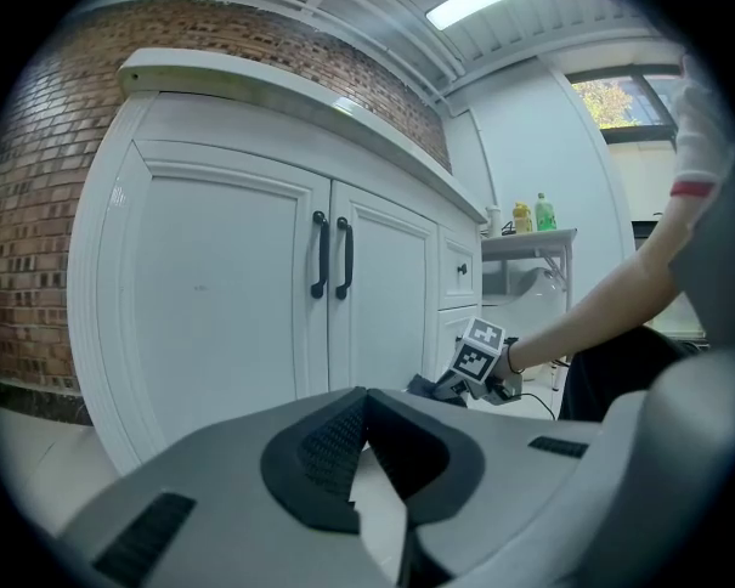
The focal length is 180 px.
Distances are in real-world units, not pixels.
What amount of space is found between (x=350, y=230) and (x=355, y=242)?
0.023 meters

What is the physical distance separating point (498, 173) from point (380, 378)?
6.509 ft

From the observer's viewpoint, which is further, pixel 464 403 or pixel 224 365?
pixel 464 403

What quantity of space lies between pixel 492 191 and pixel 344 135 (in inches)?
68.61

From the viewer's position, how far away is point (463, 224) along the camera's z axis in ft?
1.889

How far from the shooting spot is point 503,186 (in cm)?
128.3

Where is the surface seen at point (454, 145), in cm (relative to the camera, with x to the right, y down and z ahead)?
(96.3, -164.3, 158.5)

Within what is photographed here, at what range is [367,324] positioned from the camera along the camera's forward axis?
1.076 ft

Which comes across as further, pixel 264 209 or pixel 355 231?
pixel 355 231

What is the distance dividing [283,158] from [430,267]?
0.381 metres

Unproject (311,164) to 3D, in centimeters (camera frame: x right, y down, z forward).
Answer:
(-8.7, -20.4, 24.7)

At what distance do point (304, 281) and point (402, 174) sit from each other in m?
0.330

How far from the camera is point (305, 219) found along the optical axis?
254 millimetres

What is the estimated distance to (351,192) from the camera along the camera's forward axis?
29.3cm

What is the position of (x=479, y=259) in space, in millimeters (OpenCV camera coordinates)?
(454, -142, 674)

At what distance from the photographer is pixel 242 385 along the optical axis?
203 millimetres

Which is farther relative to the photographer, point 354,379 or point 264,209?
point 354,379

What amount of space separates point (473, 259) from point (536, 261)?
0.988 m

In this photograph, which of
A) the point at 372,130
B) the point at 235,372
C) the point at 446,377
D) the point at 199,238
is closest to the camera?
the point at 199,238

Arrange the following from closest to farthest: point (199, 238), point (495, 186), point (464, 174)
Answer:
point (199, 238)
point (495, 186)
point (464, 174)

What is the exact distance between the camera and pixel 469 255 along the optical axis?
0.605 metres

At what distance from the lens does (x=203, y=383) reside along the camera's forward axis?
0.565 feet

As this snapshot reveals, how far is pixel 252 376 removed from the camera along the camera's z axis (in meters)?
0.213
